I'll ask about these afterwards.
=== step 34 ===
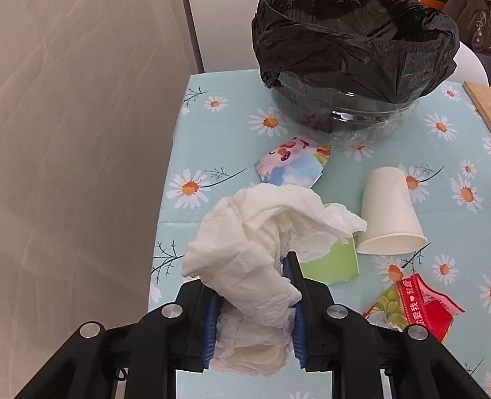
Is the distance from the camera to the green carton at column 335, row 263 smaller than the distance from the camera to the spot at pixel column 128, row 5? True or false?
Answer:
true
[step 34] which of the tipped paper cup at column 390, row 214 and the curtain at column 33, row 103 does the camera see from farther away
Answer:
the curtain
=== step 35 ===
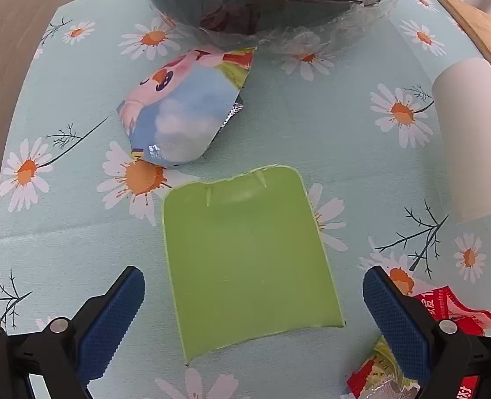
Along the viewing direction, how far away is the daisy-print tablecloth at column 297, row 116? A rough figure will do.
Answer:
7 in
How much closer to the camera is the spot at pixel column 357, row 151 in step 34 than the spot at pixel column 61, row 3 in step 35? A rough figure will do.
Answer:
5 in
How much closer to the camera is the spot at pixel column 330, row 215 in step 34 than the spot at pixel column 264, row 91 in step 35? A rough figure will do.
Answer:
3 in
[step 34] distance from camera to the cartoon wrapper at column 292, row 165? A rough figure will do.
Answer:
13 in
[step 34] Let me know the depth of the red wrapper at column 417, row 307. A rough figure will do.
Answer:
10 in
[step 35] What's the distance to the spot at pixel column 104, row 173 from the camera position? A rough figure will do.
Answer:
6 in
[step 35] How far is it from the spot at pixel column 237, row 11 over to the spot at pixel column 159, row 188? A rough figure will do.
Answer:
5 in
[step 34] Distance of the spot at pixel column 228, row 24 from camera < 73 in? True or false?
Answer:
true
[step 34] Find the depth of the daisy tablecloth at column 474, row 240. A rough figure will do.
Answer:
11 in
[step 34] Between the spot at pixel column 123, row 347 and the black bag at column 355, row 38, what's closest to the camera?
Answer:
the spot at pixel column 123, row 347
